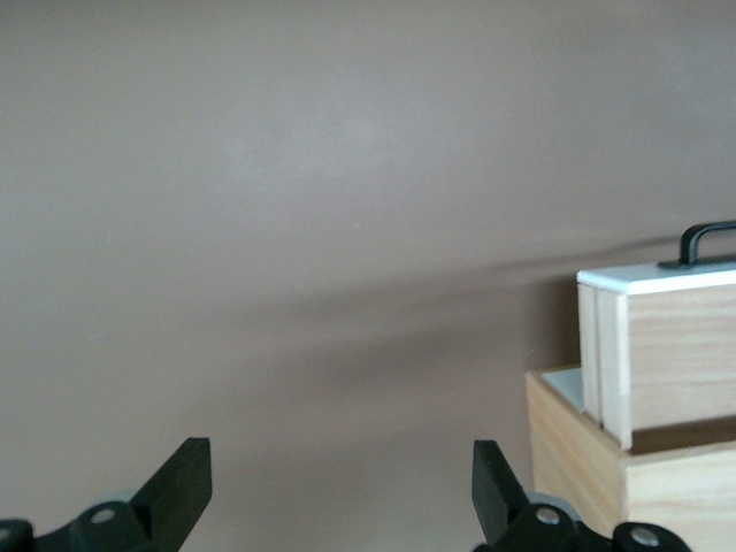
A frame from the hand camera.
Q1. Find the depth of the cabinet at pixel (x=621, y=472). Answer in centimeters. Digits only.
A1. 34.8

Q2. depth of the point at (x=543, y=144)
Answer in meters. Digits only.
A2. 0.496

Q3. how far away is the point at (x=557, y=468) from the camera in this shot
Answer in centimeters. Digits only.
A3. 47.6

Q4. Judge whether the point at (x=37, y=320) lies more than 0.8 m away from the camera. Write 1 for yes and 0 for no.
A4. 0

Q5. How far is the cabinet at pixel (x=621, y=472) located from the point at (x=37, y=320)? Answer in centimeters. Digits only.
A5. 60.2

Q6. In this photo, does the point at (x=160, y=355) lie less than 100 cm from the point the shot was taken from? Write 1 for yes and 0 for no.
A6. 1

